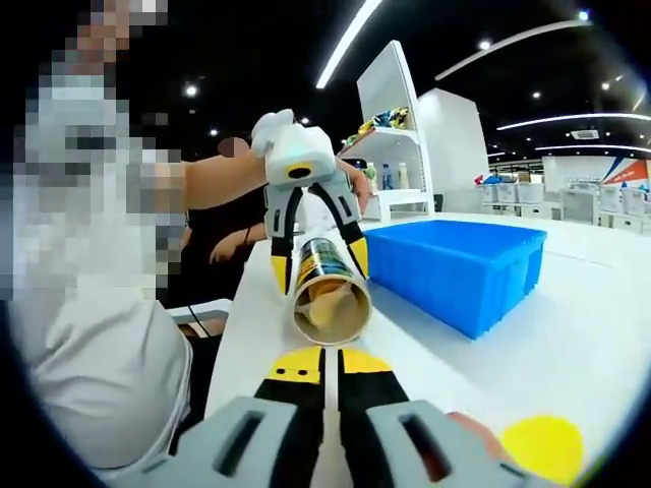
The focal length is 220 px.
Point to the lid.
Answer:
[541, 444]

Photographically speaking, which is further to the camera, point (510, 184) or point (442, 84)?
point (442, 84)

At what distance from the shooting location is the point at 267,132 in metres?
0.19

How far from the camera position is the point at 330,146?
208 mm

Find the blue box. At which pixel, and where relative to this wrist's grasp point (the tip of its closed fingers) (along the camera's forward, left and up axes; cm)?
[458,266], offset (2.4, -8.6, 3.8)

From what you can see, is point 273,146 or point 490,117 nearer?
point 273,146

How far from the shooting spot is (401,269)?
0.24m

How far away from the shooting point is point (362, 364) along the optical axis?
85 mm

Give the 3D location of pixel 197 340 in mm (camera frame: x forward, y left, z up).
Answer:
(306, 255, -176)

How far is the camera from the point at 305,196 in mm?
1147

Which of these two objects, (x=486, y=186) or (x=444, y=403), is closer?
(x=444, y=403)

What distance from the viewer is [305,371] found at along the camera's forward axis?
0.08 meters

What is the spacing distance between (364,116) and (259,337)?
77.56 inches

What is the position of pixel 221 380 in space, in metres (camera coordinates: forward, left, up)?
(0.131, 0.094, -0.112)

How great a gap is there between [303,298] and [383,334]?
82 mm

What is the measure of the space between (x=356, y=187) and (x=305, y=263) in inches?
5.09

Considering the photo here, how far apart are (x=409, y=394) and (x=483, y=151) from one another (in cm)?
383.9

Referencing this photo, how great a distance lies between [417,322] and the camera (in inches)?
7.61

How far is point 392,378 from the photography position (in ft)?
0.23
